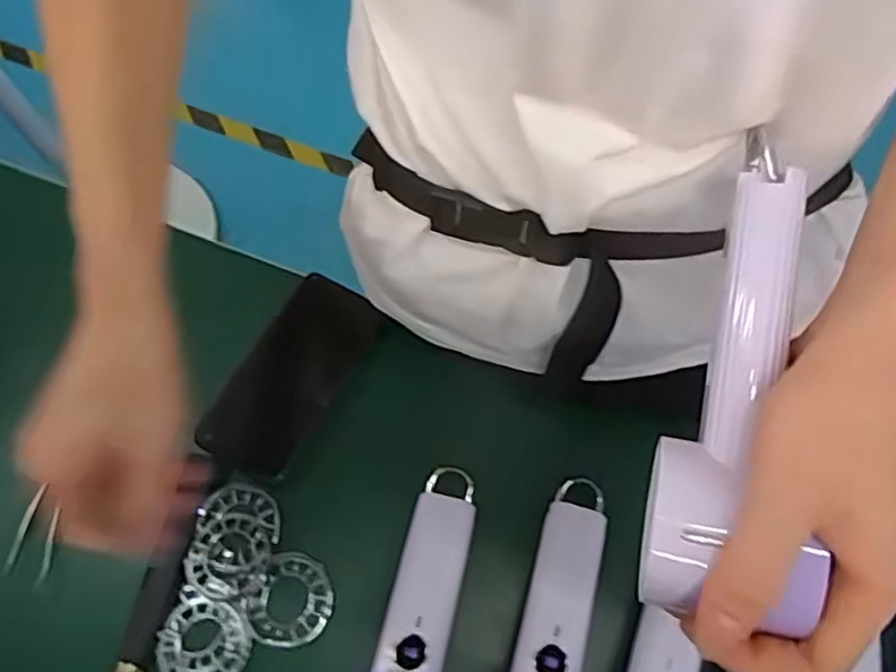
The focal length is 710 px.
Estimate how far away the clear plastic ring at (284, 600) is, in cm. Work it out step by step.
Endpoints: (289, 552), (289, 649)
Real size ≈ 6.7 cm
Size in pixels = 649 - 552 = 97 px
Depth = focal length × real size / size in pixels = 710 × 6.7 / 97 = 49.0 cm
